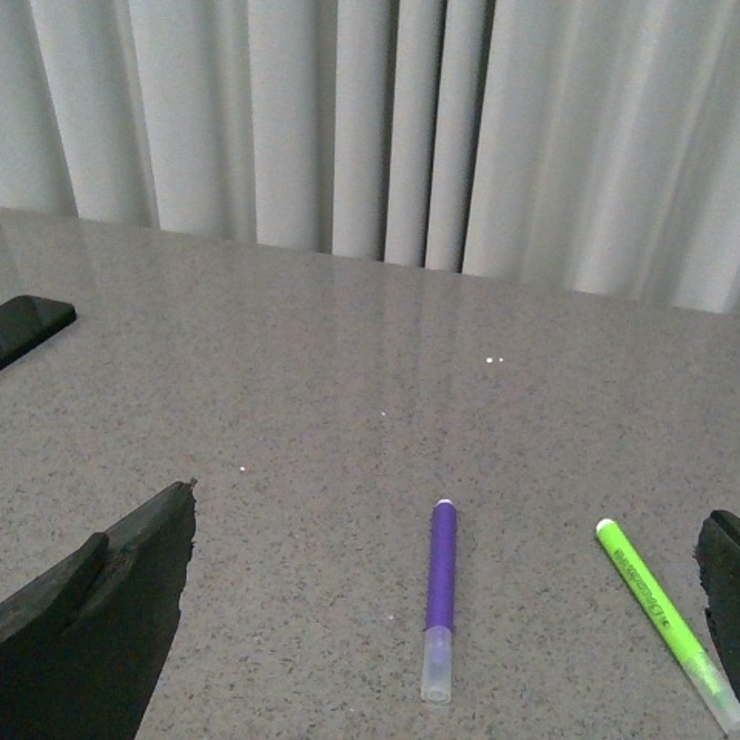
the green marker approach-axis distance ahead of gripper	4.5 inches
end effector aim correction toward the green marker	right: 6.1 inches / down: 8.7 inches
